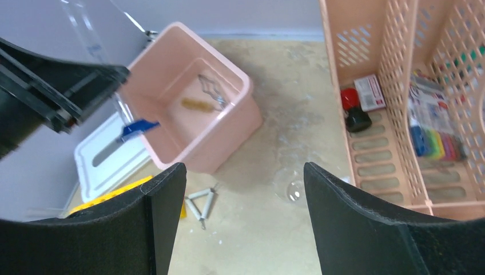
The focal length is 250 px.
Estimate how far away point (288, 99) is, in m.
0.528
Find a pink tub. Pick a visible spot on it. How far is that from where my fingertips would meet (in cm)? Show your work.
Where the fingertips would meet: pixel (244, 167), depth ~ 15.0 cm
Pink tub: pixel (162, 79), depth ~ 60.1 cm
Forward = object depth - fingertip depth = 60.1 - 15.0 = 45.1 cm
Right of the fingertips ~ -20.3 cm
Down from the fingertips ~ -16.5 cm
Straight-line distance = sqrt(forward**2 + right**2 + down**2) = sqrt(45.1**2 + (-20.3)**2 + (-16.5)**2) = 52.1 cm
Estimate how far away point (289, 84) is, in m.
0.541
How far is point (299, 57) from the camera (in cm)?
55.5
